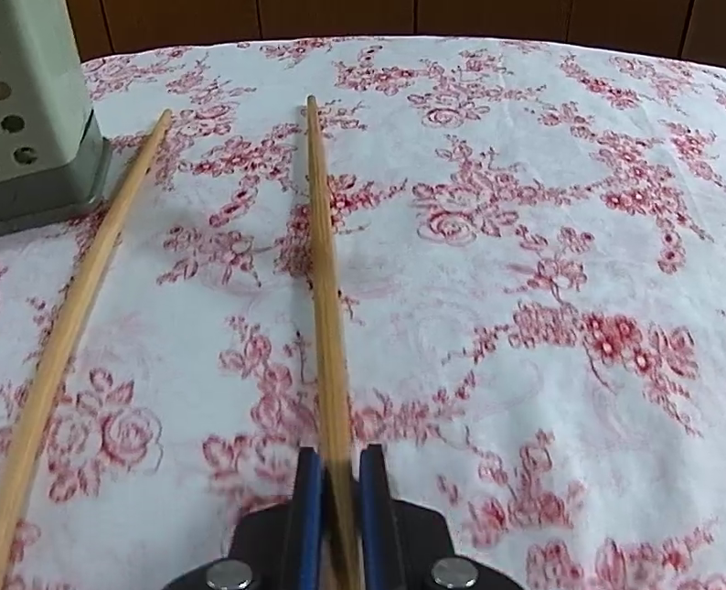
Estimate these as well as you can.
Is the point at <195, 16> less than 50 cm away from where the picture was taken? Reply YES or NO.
NO
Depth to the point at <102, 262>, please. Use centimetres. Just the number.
17.6
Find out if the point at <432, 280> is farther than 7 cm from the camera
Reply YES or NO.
YES
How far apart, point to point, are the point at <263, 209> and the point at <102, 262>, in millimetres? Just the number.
60
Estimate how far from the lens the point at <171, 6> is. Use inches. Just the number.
45.7
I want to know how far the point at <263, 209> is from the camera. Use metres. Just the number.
0.198
